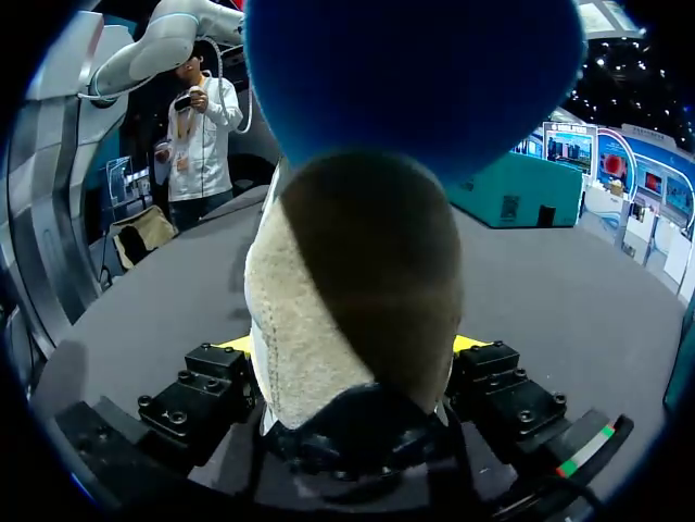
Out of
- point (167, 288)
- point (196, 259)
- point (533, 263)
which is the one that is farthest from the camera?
point (196, 259)

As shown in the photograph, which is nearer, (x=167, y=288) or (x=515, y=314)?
(x=515, y=314)

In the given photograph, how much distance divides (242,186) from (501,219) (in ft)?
8.642

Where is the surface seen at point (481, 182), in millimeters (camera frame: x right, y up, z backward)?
(248, 130, -369)

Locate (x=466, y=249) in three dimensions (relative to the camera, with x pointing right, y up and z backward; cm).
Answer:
(15.6, 0.2, -28.0)

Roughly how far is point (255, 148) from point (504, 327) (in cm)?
269.6

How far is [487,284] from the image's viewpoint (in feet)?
0.669

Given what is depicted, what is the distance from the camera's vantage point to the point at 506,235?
324 millimetres

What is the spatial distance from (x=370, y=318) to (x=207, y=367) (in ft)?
0.201

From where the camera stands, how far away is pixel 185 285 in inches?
8.58

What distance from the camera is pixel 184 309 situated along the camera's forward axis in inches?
7.05

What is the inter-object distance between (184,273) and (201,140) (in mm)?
974

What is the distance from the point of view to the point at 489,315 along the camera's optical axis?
163mm

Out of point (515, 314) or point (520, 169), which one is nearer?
point (515, 314)

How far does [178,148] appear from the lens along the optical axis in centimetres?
83.2

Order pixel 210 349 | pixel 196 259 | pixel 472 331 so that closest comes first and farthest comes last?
1. pixel 210 349
2. pixel 472 331
3. pixel 196 259

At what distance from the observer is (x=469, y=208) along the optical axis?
1.391 feet

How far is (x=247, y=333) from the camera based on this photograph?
6.25 inches

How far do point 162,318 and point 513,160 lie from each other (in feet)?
1.729

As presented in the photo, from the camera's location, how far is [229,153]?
87.71 inches

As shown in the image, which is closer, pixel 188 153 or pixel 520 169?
pixel 520 169

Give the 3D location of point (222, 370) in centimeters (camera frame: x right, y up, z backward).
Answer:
(-4.4, -4.1, -6.2)

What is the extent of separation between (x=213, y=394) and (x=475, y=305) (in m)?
0.199
